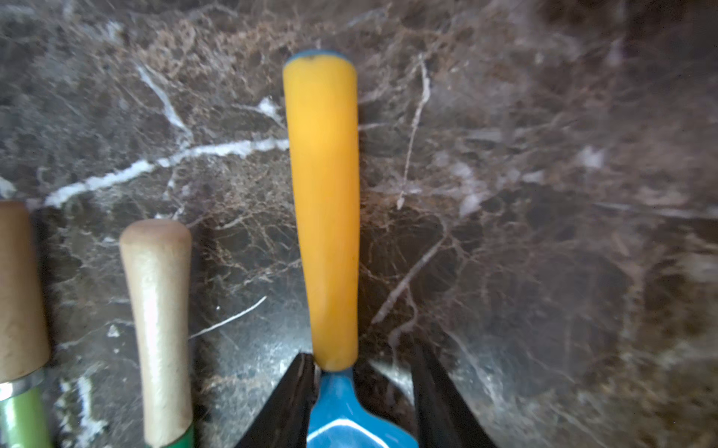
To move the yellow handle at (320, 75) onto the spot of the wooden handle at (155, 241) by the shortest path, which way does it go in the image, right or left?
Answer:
Left
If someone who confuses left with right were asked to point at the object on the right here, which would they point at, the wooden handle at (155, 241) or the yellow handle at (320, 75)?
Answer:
The wooden handle
